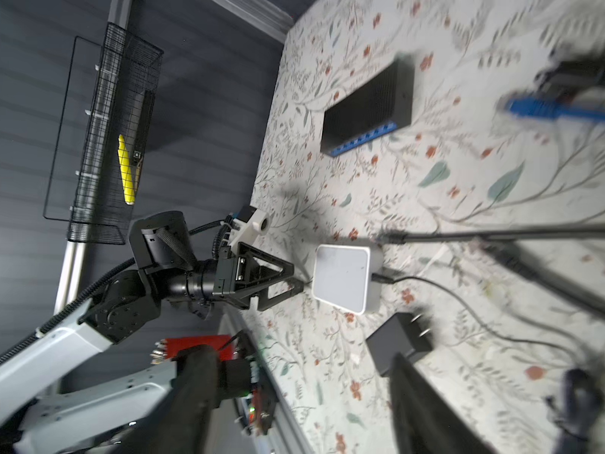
Input: The plug would end up on which side, right or left, if the picture were turned through 180°?
Output: left
Input: If you covered the left half of this photo with your hand, would most of the plug still be visible?
Output: yes
